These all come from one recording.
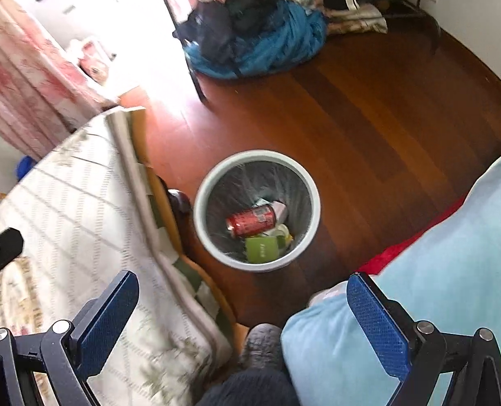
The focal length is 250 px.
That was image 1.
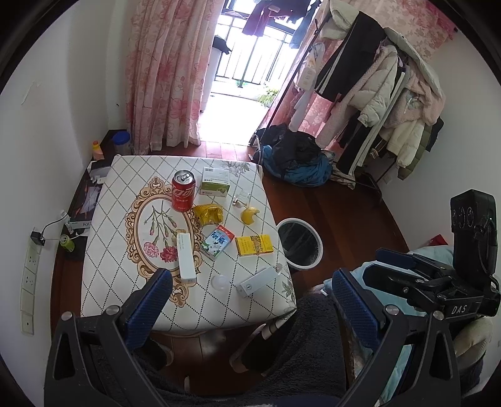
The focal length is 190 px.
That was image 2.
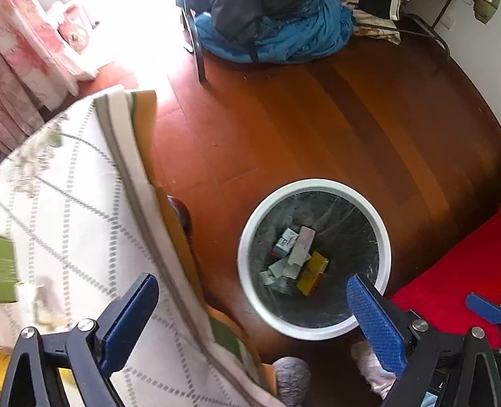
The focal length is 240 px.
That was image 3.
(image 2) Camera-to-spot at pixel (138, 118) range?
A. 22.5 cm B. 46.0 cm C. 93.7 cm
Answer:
C. 93.7 cm
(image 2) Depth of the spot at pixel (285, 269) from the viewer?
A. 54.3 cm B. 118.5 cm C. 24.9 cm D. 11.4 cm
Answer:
A. 54.3 cm
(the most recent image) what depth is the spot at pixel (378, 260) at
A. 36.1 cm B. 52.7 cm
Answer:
A. 36.1 cm
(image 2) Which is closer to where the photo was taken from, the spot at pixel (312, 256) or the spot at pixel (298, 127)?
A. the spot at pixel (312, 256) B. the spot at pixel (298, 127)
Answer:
A. the spot at pixel (312, 256)
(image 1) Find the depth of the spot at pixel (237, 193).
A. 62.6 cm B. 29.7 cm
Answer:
A. 62.6 cm
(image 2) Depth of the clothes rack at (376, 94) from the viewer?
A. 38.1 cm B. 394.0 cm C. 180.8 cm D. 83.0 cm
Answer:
D. 83.0 cm
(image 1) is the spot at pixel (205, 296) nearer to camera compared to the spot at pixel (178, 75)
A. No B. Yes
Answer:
B. Yes
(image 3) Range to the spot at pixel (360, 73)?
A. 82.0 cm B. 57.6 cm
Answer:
A. 82.0 cm
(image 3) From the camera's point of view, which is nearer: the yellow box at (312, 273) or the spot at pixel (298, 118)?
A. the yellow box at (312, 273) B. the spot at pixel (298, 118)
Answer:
A. the yellow box at (312, 273)
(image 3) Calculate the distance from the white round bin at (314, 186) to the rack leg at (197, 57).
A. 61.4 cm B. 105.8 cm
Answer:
A. 61.4 cm
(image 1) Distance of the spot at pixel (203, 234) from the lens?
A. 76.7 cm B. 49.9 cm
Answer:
B. 49.9 cm
